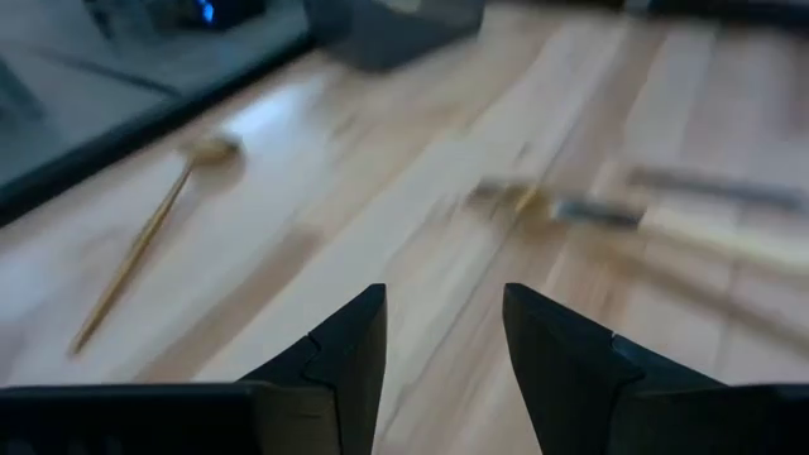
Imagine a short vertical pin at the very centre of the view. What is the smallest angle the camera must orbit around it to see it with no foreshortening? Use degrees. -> 45°
